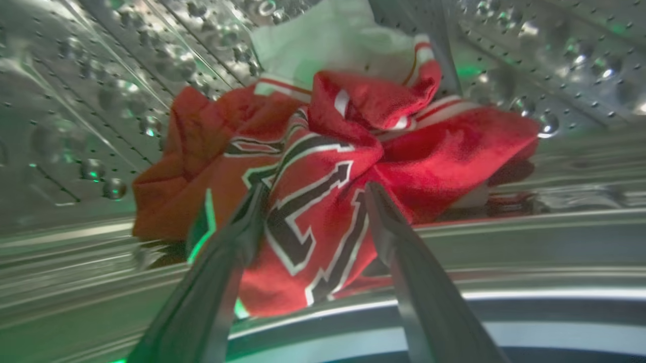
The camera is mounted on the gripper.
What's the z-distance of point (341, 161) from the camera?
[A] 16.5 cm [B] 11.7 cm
[B] 11.7 cm
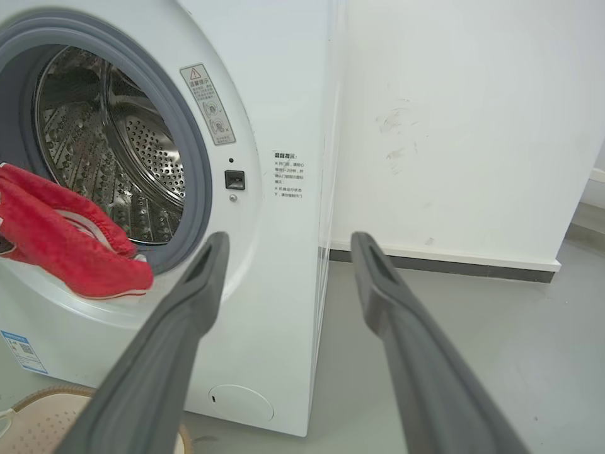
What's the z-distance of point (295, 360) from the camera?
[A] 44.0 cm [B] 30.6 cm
[A] 44.0 cm
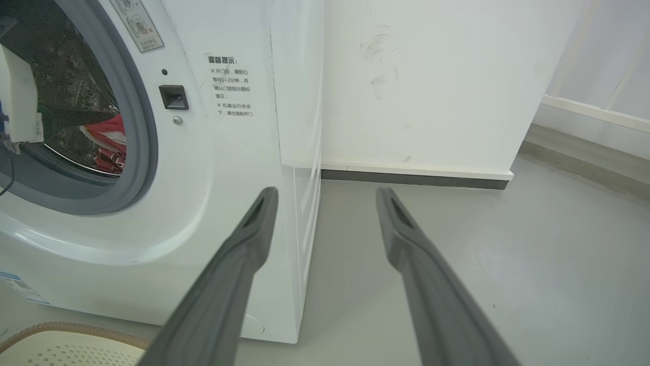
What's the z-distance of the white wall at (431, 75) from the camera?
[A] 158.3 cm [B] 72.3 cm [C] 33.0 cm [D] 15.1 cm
[B] 72.3 cm
